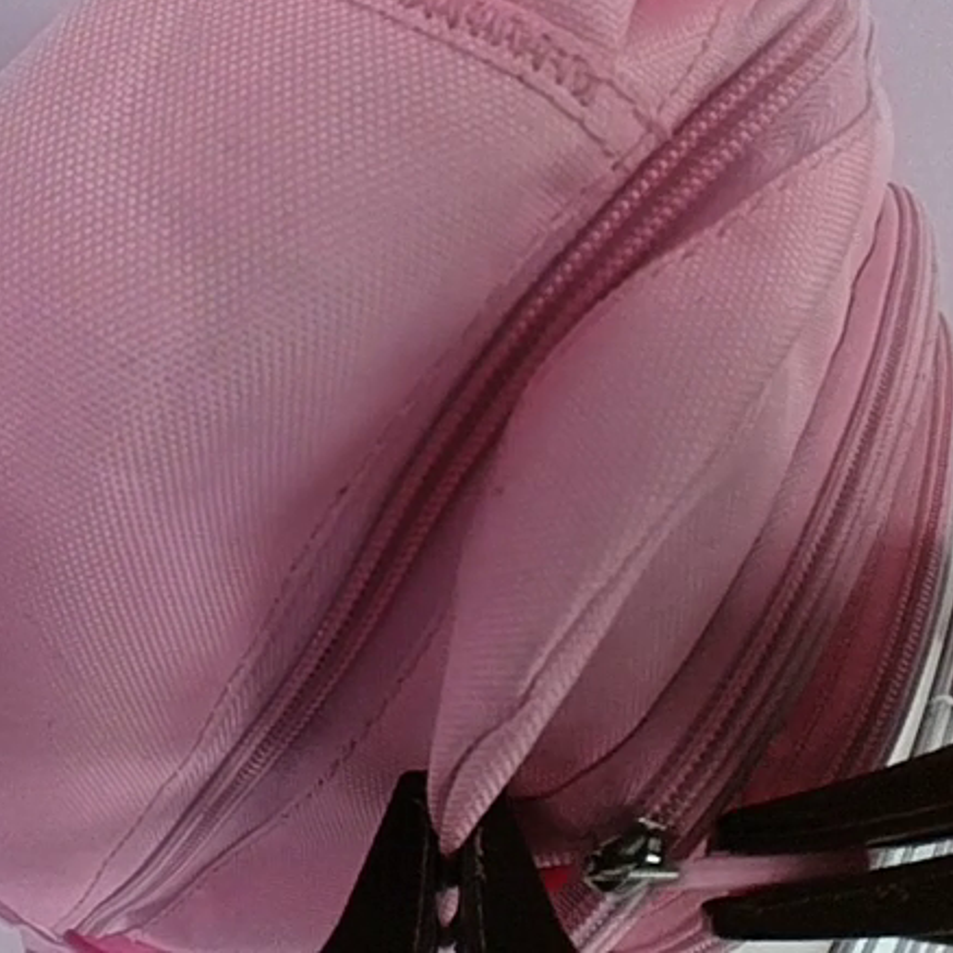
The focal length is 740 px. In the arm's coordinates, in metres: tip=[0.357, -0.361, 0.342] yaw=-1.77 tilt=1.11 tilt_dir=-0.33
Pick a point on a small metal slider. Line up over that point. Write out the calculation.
Small metal slider: at (635, 858)
Where the gripper would land: (459, 791)
Gap right in the image ~ 0.020 m
Gap up in the image ~ -0.010 m
Image right, in the arm's axes = (cos(yaw), sin(yaw)) = (cos(-1.77), sin(-1.77)) = (-0.198, -0.980)
Image up, in the arm's axes = (-sin(yaw), cos(yaw)) = (0.980, -0.198)
Move = gap right * image right + gap up * image up = 0.020 * (-0.198, -0.980) + (-0.010) * (0.980, -0.198) = (-0.014, -0.018) m
Target = tip + move = (0.357, -0.361) + (-0.014, -0.018) = (0.343, -0.379) m
Length of the move = sqrt((-0.014)**2 + (-0.018)**2) = 0.023 m
Lined up before moving (within 0.02 m)? 0.023 >= 0.02, so no
